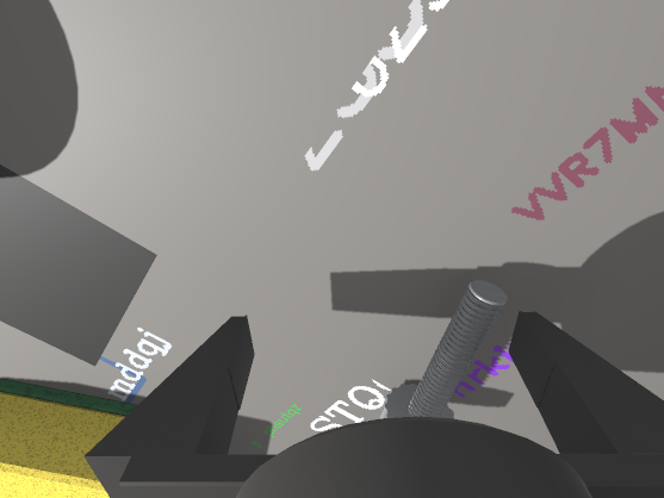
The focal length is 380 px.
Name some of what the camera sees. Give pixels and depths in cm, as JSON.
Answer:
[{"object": "sponge", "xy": [37, 464], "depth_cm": 14.9}, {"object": "bolt", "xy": [450, 356], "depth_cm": 12.2}]

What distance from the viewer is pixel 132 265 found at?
0.138 metres

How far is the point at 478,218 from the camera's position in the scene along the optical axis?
0.117m

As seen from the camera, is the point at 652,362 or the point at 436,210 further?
the point at 652,362

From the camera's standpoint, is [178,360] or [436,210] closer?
[436,210]

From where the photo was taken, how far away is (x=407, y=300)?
136 mm

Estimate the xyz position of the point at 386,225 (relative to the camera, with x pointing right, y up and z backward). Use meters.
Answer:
(0.018, 0.007, -0.121)

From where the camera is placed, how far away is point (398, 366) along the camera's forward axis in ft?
0.500

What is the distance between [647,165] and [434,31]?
7.0 centimetres

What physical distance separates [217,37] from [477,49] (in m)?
0.066

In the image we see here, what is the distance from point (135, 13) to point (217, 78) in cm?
2.4

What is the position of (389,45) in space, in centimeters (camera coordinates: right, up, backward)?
(1.5, 5.1, -9.6)

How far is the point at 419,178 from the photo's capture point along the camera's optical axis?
4.43 inches

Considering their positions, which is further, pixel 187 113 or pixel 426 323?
pixel 426 323

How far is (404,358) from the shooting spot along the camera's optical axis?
5.90 inches

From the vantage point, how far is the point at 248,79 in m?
0.103

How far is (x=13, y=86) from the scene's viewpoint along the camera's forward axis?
4.29 inches

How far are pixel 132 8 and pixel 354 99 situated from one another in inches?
2.36
